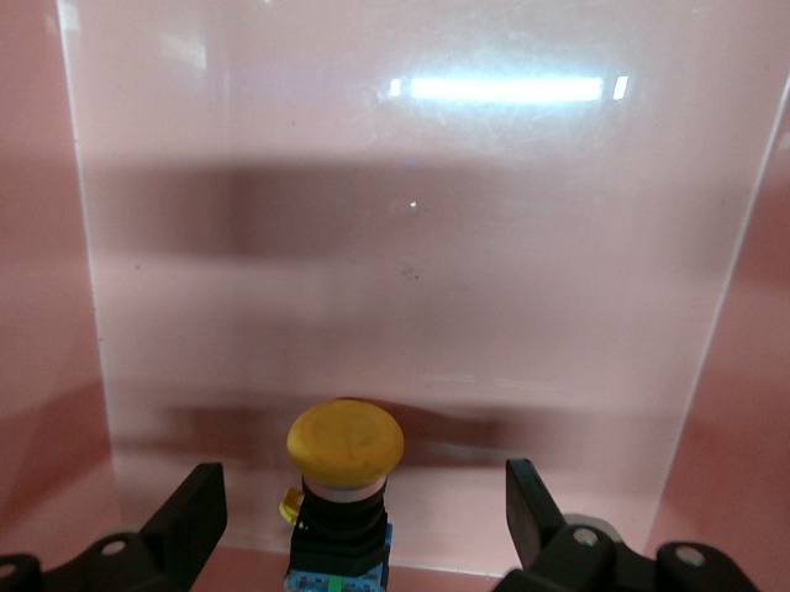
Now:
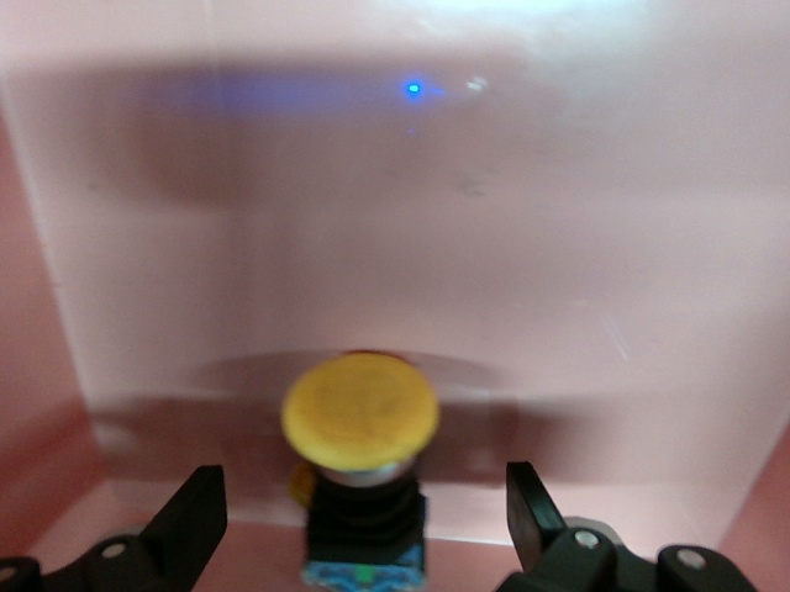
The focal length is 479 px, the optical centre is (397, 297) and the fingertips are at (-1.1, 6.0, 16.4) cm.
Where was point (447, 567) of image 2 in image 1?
[397, 589]
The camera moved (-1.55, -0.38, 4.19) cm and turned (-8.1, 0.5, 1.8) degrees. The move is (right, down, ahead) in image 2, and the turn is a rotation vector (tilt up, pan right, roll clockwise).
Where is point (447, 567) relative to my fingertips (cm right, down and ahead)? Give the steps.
In image 1: (397, 589)
Lens distortion: small
Without the rotation = (397, 589) rotated by (8.1, -0.5, -1.8) degrees = (400, 503)
Disparity in y = 503 - 567 = -64 px
Pixels from centre = 503 - 297 = 206 px
Depth = (focal length × move down - pixels from centre × move ahead) / disparity = (479 × (-0.38) - 206 × 4.19) / (-64) = (-182.02 - 863.14) / (-64) = -1045.16 / (-64) = 16.3 cm
Right of the camera = (x - centre x) × depth / focal length = (447 - 397) × 16.3 / 479 = 1.7 cm
Down from the camera = (y - centre y) × depth / focal length = (567 - 297) × 16.3 / 479 = 9.2 cm
From the fingertips = (right, down, depth) - fingertips = (1.7, 9.2, 16.3) - (-1.1, 6.0, 16.4) = (2.8, 3.2, -0.1) cm
Between the fingers? no
